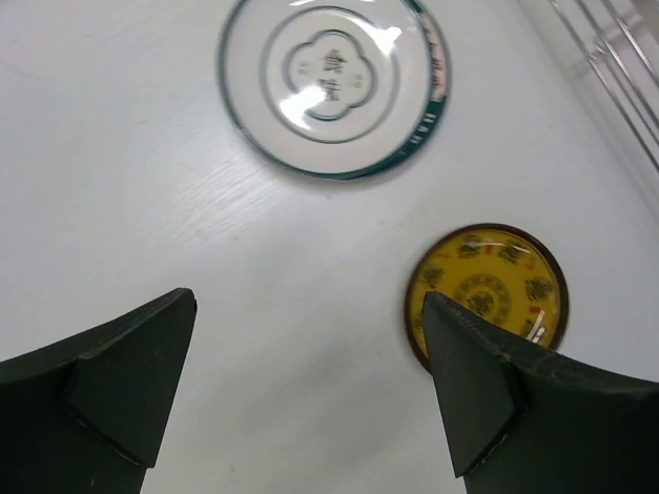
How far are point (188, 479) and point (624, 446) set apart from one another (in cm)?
40.2

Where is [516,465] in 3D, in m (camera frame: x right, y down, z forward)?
(0.035, 0.041, 0.077)

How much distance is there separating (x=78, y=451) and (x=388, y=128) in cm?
32.8

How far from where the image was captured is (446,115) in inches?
15.01

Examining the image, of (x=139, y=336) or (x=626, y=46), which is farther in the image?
(x=626, y=46)

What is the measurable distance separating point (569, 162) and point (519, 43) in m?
0.120

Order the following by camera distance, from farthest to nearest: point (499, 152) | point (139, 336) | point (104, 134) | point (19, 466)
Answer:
point (499, 152), point (104, 134), point (139, 336), point (19, 466)

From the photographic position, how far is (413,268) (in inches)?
14.94

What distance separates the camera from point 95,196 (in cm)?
36.0

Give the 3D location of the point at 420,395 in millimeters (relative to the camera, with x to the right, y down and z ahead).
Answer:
(85, 138, 381)

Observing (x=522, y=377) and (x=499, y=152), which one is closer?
(x=522, y=377)

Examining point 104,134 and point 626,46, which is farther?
point 626,46

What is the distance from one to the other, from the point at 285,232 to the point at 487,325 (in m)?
0.281

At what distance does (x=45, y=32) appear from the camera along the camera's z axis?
1.171ft

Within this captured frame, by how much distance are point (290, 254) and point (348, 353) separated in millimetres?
105

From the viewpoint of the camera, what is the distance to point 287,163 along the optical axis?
342 mm

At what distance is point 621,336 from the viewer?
1.292ft

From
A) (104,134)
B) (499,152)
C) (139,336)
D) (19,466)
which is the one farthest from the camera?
(499,152)

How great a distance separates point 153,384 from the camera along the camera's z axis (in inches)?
4.51

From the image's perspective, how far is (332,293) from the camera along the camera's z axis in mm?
375

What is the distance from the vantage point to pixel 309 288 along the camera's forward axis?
1.226ft

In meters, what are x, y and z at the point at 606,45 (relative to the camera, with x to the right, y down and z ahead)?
(0.258, -0.187, 0.389)

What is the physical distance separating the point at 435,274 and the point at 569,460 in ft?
1.022
